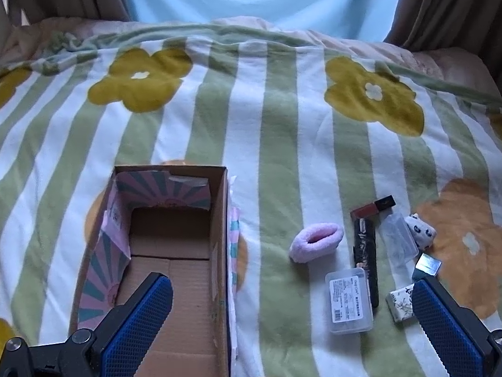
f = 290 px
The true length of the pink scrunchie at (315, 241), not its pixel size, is 8.3 cm.
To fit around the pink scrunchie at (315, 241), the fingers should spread 4.8 cm.
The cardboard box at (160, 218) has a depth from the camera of 41.2 cm.
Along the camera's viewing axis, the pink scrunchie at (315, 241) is 40.2 cm out.
